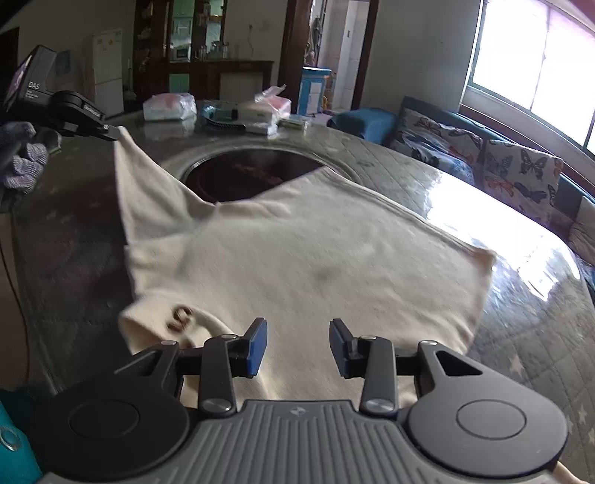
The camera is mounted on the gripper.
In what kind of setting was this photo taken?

A domestic living area

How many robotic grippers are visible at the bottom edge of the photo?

There is one robotic gripper at the bottom edge.

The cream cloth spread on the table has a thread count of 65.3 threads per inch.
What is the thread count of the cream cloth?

The thread count of the cream cloth is 65.3 threads per inch.

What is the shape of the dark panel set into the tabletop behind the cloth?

The dark panel is round.

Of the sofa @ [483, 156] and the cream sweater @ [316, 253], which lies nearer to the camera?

cream sweater

